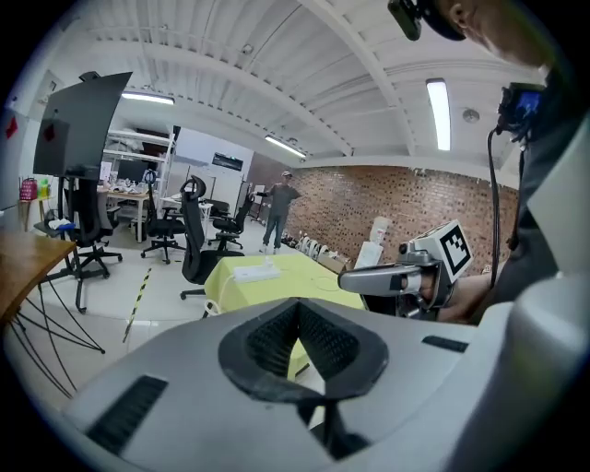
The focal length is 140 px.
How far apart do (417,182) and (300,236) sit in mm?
3129

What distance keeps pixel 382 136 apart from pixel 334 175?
146.1 cm

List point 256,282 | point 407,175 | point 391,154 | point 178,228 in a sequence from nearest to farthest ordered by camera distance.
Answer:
point 256,282 < point 178,228 < point 407,175 < point 391,154

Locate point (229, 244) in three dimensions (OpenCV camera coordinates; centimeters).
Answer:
(-133.3, 26.7, 263.6)

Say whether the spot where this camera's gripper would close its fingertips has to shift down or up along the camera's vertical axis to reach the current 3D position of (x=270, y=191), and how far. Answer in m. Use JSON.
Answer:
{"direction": "up", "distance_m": 0.846}

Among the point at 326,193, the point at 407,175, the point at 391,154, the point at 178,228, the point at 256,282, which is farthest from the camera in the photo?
the point at 326,193

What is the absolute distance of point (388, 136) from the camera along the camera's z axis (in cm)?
204.1

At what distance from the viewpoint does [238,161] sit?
249.77 inches

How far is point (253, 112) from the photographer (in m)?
2.376

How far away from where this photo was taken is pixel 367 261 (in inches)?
89.19

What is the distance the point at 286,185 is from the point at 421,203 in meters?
2.480

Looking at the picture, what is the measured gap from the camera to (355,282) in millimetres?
155

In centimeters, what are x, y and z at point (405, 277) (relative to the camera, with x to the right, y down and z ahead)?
(13.6, 5.8, 14.2)

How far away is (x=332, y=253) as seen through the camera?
2.968m

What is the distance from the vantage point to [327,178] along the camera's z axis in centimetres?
350.6

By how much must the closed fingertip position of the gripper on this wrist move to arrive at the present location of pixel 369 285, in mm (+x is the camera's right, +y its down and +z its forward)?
(80, 11, 39)

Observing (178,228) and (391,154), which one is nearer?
(178,228)

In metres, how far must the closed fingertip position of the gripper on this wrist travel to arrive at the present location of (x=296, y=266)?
0.741

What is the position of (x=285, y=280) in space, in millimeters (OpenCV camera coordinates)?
(-48, 236, 642)

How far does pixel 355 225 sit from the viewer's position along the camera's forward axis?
282.6 cm

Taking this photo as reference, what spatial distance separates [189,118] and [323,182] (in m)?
3.802

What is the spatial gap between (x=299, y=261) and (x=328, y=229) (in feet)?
8.419

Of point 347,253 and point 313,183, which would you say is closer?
point 347,253

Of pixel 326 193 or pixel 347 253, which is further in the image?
pixel 326 193

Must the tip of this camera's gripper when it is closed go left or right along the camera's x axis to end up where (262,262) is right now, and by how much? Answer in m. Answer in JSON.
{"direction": "left", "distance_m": 0.196}

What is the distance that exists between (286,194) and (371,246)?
6.027ft

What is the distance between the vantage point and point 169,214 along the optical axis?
1.572 meters
